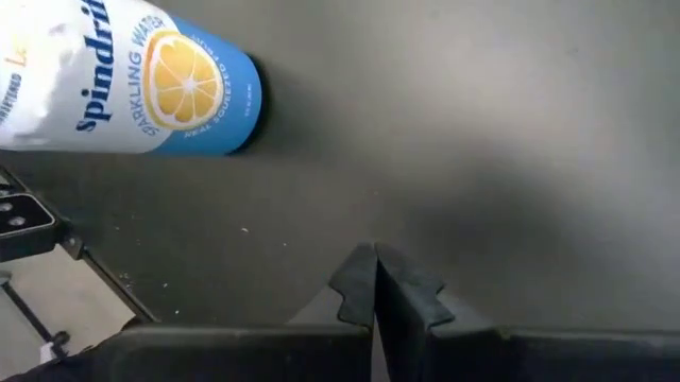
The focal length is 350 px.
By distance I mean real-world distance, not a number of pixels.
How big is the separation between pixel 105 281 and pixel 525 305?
289mm

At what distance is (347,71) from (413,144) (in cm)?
5.2

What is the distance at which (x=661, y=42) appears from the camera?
13.2 centimetres

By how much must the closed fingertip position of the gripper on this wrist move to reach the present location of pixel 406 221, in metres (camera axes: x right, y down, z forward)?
(0.024, -0.004, 0.066)

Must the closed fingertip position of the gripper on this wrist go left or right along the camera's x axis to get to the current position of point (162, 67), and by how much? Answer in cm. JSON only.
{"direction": "left", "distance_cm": 8.0}

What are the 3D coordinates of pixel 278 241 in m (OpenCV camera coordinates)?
(-0.036, 0.029, 0.204)

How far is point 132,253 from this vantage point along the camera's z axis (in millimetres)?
251

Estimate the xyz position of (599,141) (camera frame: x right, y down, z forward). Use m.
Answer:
(0.108, -0.021, 0.141)

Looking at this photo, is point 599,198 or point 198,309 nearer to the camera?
point 599,198

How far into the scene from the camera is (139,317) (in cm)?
25.5

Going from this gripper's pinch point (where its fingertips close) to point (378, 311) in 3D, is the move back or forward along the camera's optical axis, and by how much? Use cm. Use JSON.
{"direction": "back", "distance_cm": 1.9}

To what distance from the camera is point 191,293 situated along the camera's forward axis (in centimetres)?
23.3

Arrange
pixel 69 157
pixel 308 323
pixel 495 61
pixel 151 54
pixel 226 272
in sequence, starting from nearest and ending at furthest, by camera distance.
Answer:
pixel 308 323
pixel 151 54
pixel 495 61
pixel 226 272
pixel 69 157

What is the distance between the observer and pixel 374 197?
0.590 ft

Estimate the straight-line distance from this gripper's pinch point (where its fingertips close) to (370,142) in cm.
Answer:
8.2

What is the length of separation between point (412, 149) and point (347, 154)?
3.4 cm

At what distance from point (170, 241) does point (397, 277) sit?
20.5 centimetres

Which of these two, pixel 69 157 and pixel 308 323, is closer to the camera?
pixel 308 323

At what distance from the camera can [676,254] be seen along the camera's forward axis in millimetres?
136

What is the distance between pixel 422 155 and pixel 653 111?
9.1 cm

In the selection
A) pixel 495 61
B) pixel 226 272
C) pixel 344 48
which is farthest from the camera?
pixel 226 272

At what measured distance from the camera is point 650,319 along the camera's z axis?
14.1cm

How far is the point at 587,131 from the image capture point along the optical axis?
143 mm

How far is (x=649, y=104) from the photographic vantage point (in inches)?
5.30

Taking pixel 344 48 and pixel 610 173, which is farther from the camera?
pixel 344 48

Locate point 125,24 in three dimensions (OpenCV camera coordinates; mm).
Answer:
(-74, -58, 118)

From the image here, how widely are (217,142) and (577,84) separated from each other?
0.548ft
